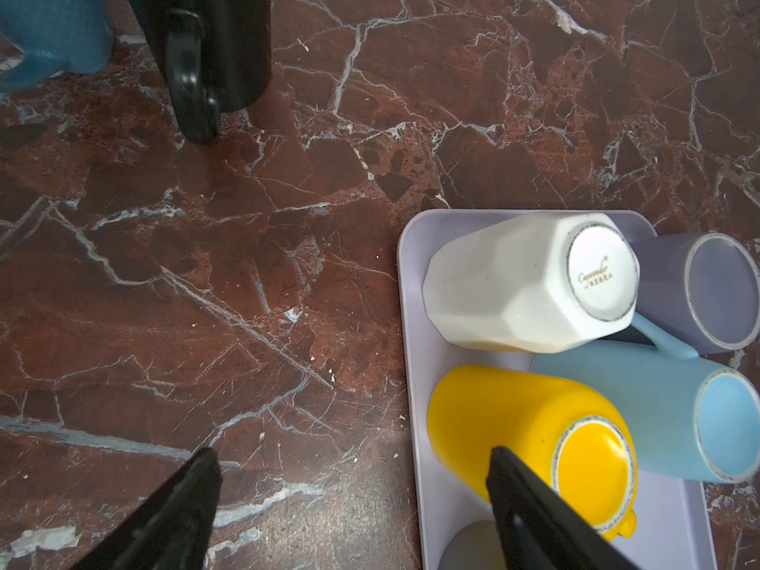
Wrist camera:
Relative to the white mug at pixel (531,286), is steering to the left a move away from or toward it?

away from

Suppose the robot wants the pale blue mug at pixel (689,406) dead centre in its view. Should it rotate the camera right or left?

right

On the horizontal interval spanning the centers of the pale blue mug at pixel (689,406) and the black mug at pixel (208,38), which end, left or right, is the black mug at pixel (208,38) at?

left

Spin the picture half a turn in its own plane. Which side of the white mug at pixel (531,286) is the black mug at pixel (208,38) on then, right or left?

right

